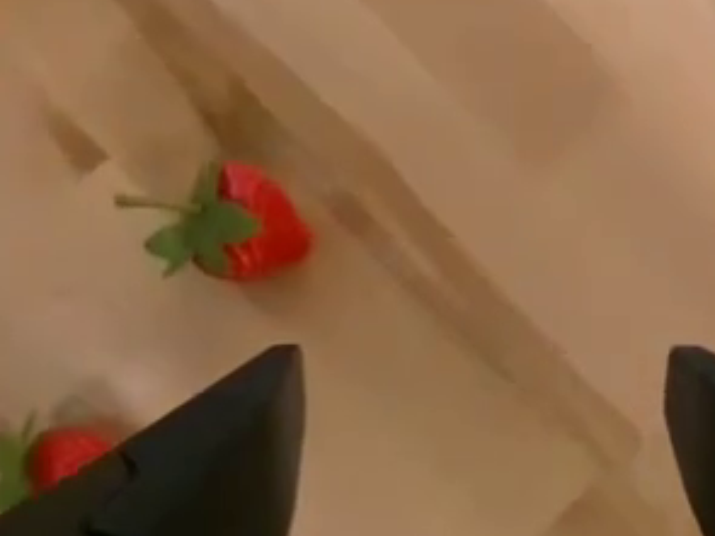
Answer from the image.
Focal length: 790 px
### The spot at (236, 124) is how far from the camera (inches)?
9.5 inches

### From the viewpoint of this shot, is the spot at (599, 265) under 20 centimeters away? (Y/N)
N

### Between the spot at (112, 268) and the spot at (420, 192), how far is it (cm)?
9.3 centimeters

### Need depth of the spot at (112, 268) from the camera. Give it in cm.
23.8 centimeters

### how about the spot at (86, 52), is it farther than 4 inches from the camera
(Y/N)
Y

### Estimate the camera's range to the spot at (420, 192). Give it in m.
0.242 meters

